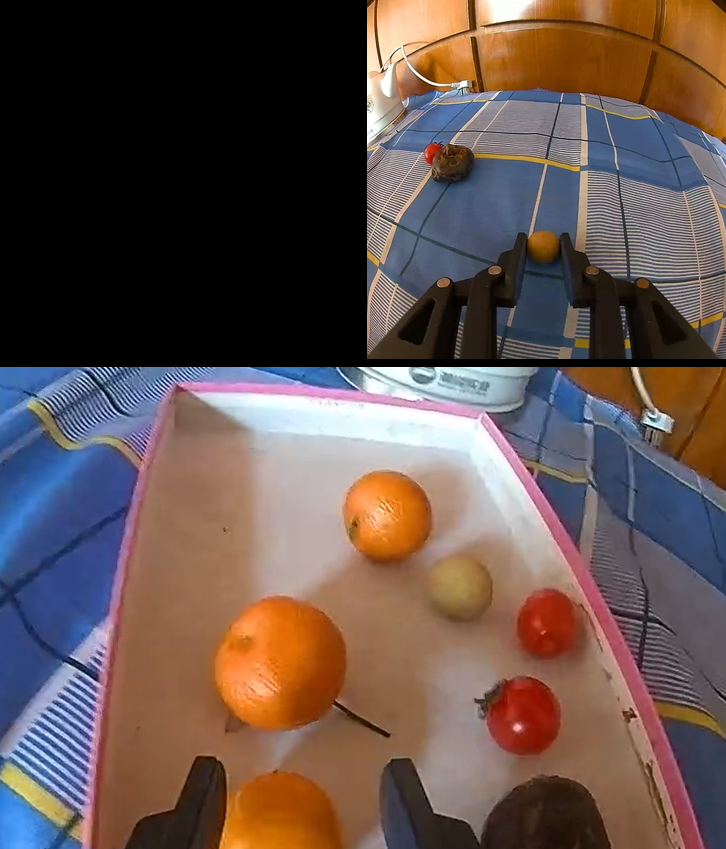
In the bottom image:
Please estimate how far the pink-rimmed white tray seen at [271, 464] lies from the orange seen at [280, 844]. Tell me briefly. roughly 20.7 cm
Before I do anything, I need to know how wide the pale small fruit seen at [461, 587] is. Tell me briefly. 2.8 cm wide.
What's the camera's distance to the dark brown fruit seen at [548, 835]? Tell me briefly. Maybe 13.5 cm.
